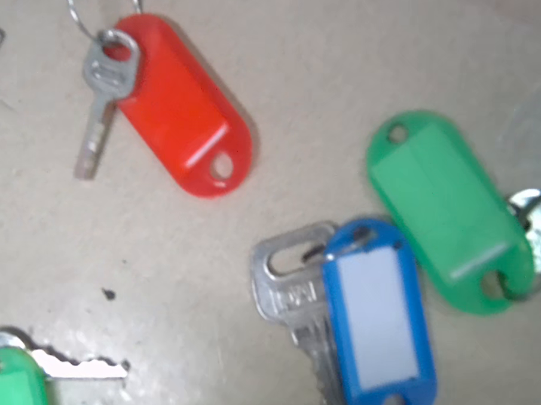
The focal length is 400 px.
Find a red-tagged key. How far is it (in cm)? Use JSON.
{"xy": [179, 111], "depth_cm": 10.0}
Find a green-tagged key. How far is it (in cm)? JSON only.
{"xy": [430, 180], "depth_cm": 9.4}
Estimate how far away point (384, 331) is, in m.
0.097
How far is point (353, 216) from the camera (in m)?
0.101
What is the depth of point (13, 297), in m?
0.109
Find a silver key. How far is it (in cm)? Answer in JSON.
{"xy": [112, 76], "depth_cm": 10.1}
